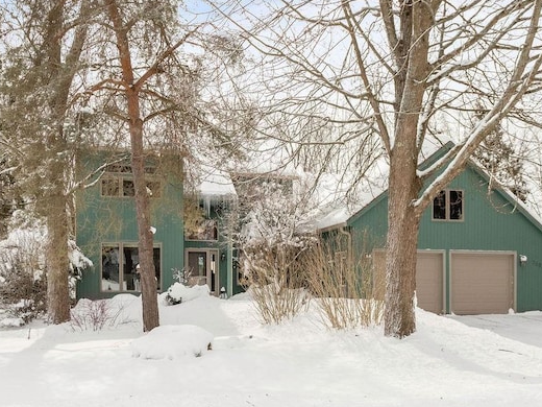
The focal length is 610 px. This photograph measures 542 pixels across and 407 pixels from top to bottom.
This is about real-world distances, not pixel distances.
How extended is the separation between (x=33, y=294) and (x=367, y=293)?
9.00m

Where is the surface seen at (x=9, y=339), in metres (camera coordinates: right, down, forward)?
(-5.25, 2.73, 12.38)

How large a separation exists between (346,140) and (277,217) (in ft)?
35.8

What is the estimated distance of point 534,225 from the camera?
21.2m

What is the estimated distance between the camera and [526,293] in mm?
21006

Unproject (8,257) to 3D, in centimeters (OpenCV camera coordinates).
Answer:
(-664, 136, 1559)

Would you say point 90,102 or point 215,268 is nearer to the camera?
point 90,102

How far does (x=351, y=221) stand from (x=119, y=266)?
305 inches

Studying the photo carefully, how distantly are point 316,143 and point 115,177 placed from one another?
7.88m

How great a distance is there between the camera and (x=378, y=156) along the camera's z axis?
1122 cm

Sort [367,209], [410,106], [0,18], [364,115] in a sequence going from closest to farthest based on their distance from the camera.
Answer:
1. [410,106]
2. [364,115]
3. [0,18]
4. [367,209]

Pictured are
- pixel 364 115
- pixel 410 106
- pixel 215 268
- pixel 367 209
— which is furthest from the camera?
pixel 215 268

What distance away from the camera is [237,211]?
70.3 feet

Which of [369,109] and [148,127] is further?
[148,127]

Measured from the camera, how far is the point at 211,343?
31.4ft

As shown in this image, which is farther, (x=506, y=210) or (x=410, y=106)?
(x=506, y=210)

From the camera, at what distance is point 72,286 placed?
58.2ft

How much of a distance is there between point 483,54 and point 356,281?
14.8 feet

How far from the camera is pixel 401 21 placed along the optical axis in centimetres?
974

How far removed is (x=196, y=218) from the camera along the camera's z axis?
15175 mm

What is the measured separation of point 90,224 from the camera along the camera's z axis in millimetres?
18892

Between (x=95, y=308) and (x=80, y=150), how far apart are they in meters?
4.32

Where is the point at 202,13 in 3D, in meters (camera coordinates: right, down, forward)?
(-0.94, -2.62, 8.41)
